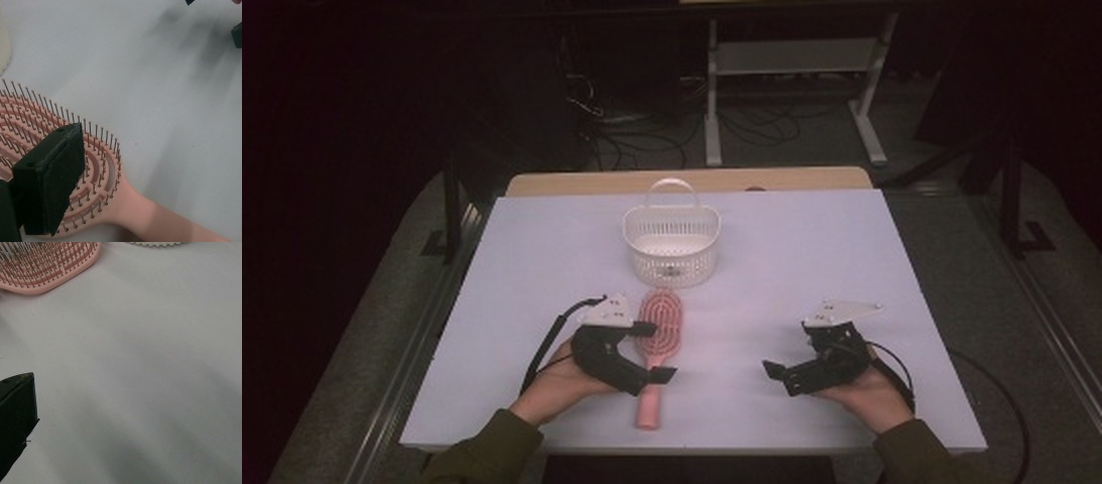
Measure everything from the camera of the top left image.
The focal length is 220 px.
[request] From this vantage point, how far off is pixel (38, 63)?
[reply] 0.224 meters
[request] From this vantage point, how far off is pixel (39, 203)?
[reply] 0.067 meters
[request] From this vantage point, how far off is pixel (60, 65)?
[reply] 0.224 meters
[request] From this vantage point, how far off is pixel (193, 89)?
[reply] 0.220 meters
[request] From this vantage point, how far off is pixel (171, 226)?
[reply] 0.122 meters
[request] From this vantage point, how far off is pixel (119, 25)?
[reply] 0.272 meters
